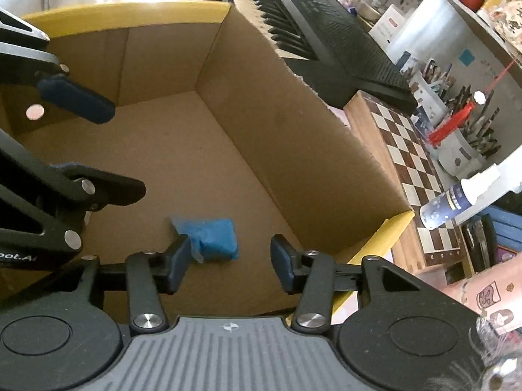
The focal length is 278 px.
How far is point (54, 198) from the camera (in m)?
0.080
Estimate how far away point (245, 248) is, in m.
0.226
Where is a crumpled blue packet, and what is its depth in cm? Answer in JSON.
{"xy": [211, 238], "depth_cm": 19.9}
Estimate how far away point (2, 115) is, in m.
0.161
